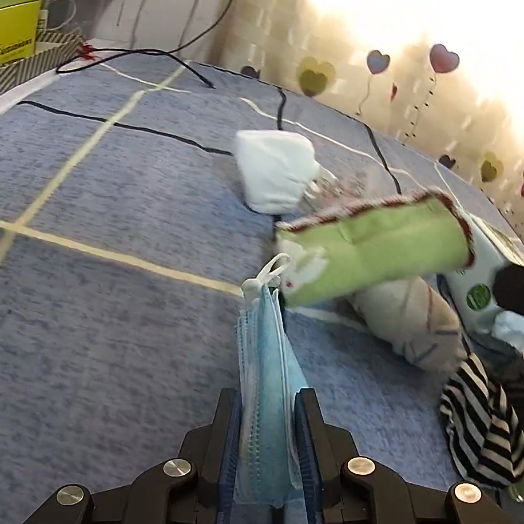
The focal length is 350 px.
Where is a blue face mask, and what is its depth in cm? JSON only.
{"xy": [270, 371], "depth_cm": 12.3}
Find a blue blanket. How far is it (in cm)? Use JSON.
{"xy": [83, 361], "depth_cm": 14.1}
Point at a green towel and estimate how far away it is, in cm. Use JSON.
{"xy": [350, 247], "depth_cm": 18.6}
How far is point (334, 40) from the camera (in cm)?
45.5
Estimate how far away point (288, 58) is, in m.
0.492
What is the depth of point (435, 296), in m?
0.198
